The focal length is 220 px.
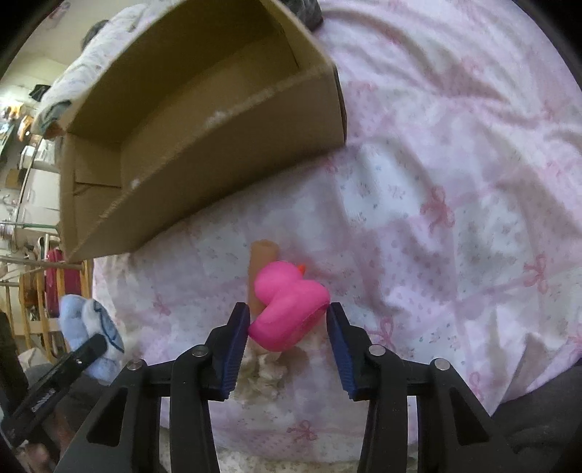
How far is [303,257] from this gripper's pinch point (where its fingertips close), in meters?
0.036

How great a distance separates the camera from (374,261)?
0.404 feet

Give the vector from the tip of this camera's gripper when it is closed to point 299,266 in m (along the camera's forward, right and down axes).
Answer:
(0.006, 0.005, -0.028)

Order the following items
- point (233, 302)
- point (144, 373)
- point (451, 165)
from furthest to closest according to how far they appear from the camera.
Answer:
1. point (233, 302)
2. point (451, 165)
3. point (144, 373)

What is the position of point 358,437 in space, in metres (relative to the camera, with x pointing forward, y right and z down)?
(0.113, 0.049, 0.132)

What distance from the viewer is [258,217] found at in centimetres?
15.8

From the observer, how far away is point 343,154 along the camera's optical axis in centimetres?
14.2

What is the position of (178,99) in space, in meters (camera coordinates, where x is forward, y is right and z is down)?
(0.203, -0.137, -0.188)

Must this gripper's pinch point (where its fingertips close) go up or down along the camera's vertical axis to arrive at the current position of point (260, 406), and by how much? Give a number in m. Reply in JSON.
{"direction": "down", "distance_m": 0.083}

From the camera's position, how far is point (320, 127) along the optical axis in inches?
4.54

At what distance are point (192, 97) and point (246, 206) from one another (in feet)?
0.554

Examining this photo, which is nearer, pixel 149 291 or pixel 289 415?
pixel 289 415

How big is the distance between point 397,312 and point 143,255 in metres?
0.248

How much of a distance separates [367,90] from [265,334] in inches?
7.59

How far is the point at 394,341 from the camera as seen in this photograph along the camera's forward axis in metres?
0.116

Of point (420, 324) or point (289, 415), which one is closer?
point (420, 324)

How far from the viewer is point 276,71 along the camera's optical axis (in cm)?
16.5

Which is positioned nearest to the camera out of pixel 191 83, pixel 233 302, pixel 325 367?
pixel 325 367

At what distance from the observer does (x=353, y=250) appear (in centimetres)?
12.9

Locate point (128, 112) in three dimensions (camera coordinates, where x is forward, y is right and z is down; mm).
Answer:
(194, -212, -185)

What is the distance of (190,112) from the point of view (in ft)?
0.648

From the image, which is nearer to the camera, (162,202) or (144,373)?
(144,373)

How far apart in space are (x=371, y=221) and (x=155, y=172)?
123mm

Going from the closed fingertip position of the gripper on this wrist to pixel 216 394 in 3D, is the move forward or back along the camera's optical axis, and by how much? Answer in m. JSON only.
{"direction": "back", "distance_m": 0.068}

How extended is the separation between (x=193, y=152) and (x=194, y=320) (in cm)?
14.7

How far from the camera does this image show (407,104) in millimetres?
129

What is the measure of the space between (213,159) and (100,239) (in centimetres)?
13.4
